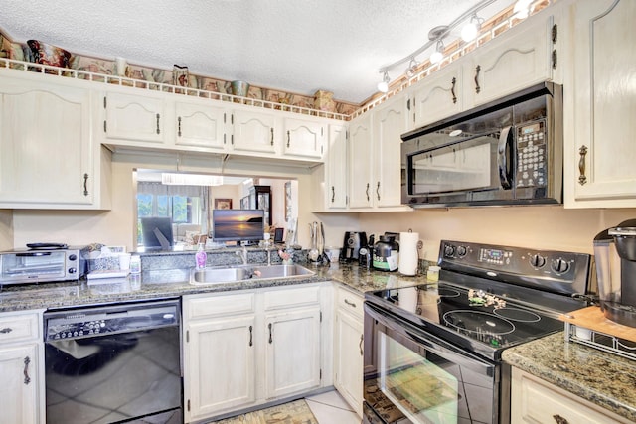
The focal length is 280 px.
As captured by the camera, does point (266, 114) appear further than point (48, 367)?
Yes

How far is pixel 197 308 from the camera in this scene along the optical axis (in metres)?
1.72

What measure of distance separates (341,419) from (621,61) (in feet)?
7.27

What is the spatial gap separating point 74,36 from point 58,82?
391mm

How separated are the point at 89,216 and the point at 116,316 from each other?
91cm

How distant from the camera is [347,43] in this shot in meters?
1.90

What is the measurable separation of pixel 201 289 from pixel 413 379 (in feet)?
4.09

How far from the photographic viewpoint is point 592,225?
126cm

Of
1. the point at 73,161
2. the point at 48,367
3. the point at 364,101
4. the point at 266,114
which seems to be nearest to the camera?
the point at 48,367

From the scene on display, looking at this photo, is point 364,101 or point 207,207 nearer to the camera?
point 364,101

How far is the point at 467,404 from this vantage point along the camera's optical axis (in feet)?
3.30

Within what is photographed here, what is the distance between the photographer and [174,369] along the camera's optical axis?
167 cm

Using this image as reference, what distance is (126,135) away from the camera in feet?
6.05

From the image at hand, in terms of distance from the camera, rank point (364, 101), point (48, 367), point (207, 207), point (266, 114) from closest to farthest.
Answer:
point (48, 367), point (266, 114), point (364, 101), point (207, 207)

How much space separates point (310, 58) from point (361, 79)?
1.78ft

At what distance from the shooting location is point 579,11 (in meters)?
1.02

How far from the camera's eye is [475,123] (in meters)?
1.35

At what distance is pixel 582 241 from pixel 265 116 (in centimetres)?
205

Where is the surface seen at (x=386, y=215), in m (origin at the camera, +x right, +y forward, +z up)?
(0.62, 2.57, -0.04)

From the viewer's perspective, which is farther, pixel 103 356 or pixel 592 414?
pixel 103 356

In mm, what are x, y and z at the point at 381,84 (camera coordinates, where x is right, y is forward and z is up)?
(427, 1918, 861)

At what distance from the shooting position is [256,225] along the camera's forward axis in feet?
8.41

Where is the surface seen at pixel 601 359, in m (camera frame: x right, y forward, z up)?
(0.84, 0.84, -0.44)
